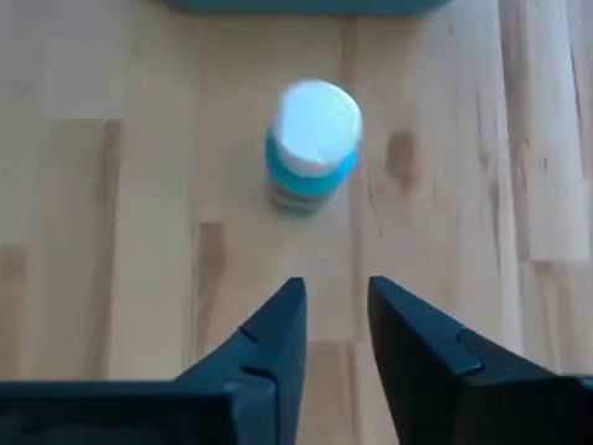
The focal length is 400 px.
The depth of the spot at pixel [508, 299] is 21.7 centimeters.
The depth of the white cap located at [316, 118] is 12.3 centimeters.
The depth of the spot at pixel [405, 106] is 23.0 centimeters.
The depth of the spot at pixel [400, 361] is 7.9 centimeters.
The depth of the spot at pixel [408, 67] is 23.3 centimeters.
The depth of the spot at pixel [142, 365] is 20.5 centimeters.
